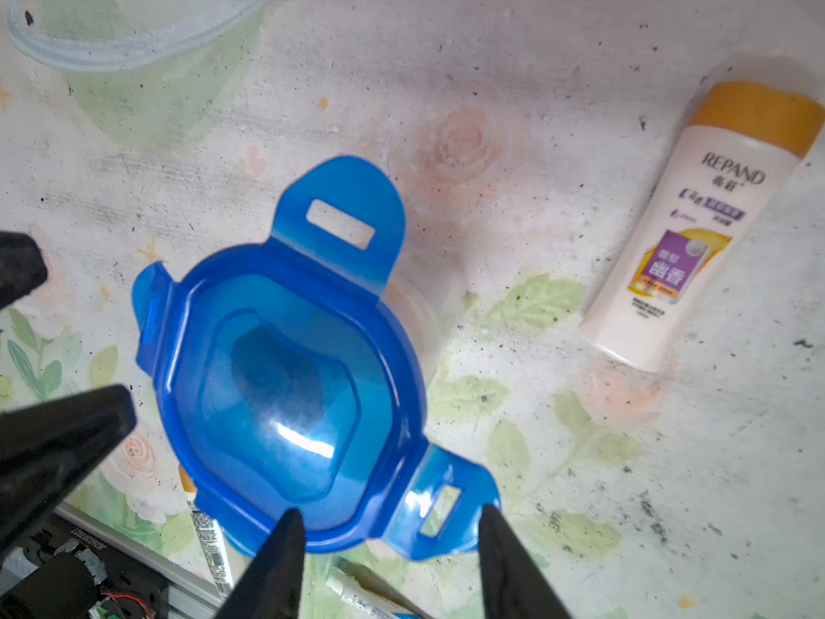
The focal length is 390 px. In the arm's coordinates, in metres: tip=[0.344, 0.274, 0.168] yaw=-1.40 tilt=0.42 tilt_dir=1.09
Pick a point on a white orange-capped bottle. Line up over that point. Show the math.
White orange-capped bottle: pixel (702, 236)
Going straight down, the gripper lands at: (402, 496)
Gap right in the picture ≈ 0.096 m
Gap up in the picture ≈ 0.058 m
Picture right, in the arm's axes = (cos(yaw), sin(yaw)) = (cos(-1.40), sin(-1.40)) = (0.170, -0.985)
Picture up, in the arm's axes = (-sin(yaw), cos(yaw)) = (0.985, 0.170)
Move = gap right · picture right + gap up · picture up = 0.096 · (0.170, -0.985) + 0.058 · (0.985, 0.170) = (0.073, -0.085) m
Target = tip + move = (0.344, 0.274) + (0.073, -0.085) = (0.417, 0.189) m
Distance to move = √(0.073² + (-0.085)²) = 0.112 m
Lined up before moving (within 0.02 m)? 0.112 ≥ 0.02, so no
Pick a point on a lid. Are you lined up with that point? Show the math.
Lid: pixel (293, 369)
Going straight down, the gripper lands at: (402, 496)
Gap right in the picture ≈ -0.030 m
Gap up in the picture ≈ 0.030 m
Picture right, in the arm's axes = (cos(yaw), sin(yaw)) = (cos(-1.40), sin(-1.40)) = (0.170, -0.985)
Picture up, in the arm's axes = (-sin(yaw), cos(yaw)) = (0.985, 0.170)
Move = gap right · picture right + gap up · picture up = -0.030 · (0.170, -0.985) + 0.030 · (0.985, 0.170) = (0.024, 0.035) m
Target = tip + move = (0.344, 0.274) + (0.024, 0.035) = (0.368, 0.309) m
Distance to move = √(0.024² + 0.035²) = 0.042 m
Lined up (within 0.02 m)? 0.042 ≥ 0.02, so no
